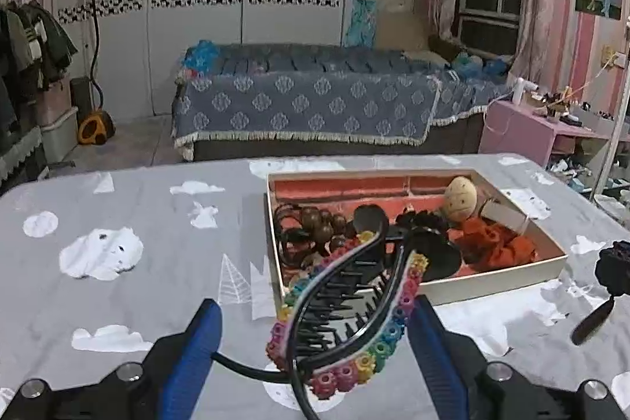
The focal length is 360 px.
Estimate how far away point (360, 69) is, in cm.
261.4
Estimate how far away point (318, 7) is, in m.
3.155
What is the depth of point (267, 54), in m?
2.980
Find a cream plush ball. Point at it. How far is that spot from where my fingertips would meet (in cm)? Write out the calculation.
Where the fingertips would meet: at (311, 300), depth ≈ 13.1 cm
Cream plush ball: at (461, 197), depth ≈ 41.9 cm
Ahead = object depth - fingertip depth = 41.9 - 13.1 = 28.8 cm
Right of the fingertips ≈ 18.6 cm
Down from the fingertips ≈ -4.8 cm
Total distance = sqrt(ahead^2 + right^2 + down^2) = sqrt(28.8^2 + 18.6^2 + (-4.8)^2) = 34.6 cm
